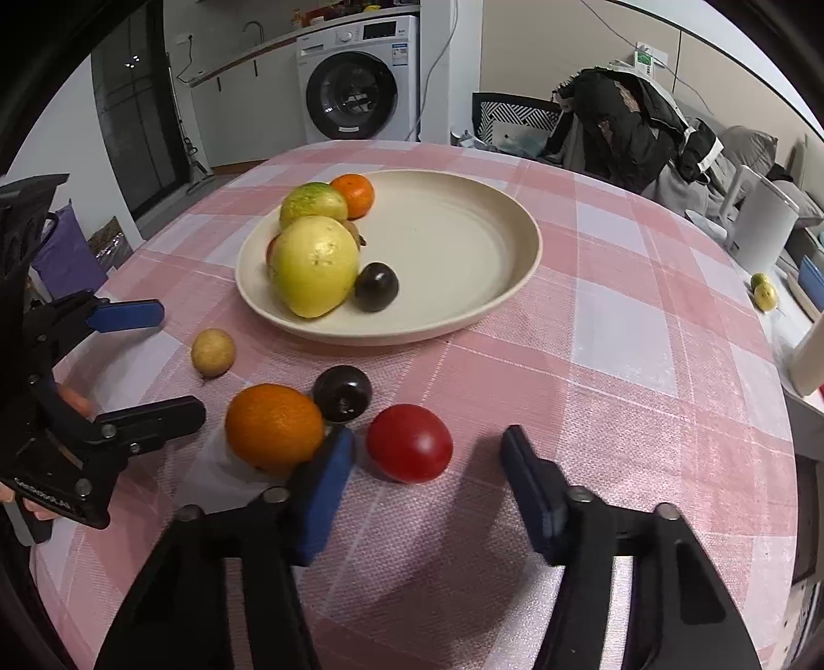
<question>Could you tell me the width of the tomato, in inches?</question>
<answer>About 1.3 in</answer>
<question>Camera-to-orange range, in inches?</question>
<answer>About 3.8 in</answer>
